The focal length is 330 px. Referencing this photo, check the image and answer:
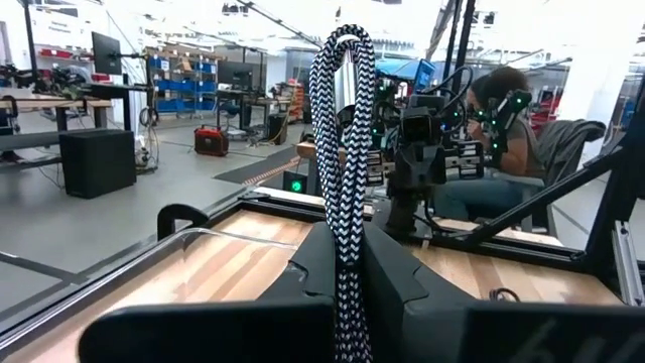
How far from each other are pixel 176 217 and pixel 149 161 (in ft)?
12.438

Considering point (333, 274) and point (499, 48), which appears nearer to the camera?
point (333, 274)

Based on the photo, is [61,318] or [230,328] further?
[61,318]

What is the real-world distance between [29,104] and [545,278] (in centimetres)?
349.5

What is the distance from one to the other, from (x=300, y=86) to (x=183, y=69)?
1.928 meters

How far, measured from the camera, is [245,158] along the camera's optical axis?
183.95 inches

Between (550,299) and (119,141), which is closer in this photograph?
(550,299)

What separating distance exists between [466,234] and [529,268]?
12.4 centimetres

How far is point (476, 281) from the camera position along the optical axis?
0.543 metres

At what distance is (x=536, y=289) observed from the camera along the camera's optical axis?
1.760 feet

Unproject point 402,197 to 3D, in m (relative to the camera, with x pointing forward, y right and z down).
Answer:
(0.666, 0.159, 0.027)

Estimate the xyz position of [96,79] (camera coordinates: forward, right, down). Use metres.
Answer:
(3.682, -2.607, -1.194)

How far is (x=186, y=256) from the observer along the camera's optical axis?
0.541 metres

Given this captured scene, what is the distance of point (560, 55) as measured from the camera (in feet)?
14.160

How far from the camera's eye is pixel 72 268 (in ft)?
6.178

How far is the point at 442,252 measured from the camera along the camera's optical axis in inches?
25.17

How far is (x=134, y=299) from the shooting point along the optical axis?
0.425 meters

